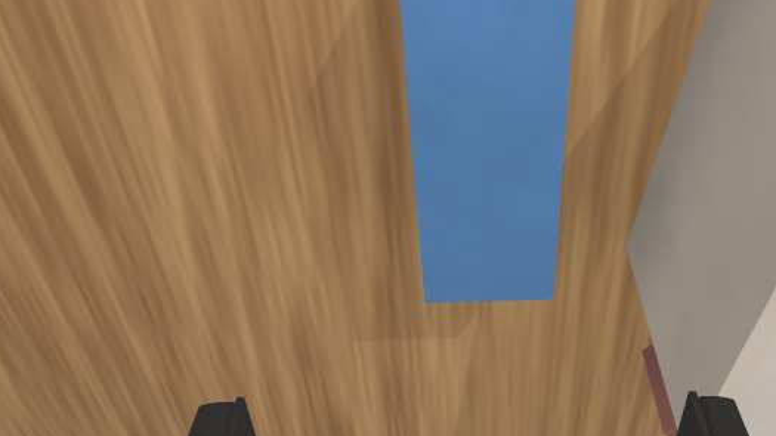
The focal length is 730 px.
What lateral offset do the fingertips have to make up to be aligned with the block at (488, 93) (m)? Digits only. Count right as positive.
+0.007
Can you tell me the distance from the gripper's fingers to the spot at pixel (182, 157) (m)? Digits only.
0.178
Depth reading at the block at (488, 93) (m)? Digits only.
0.196
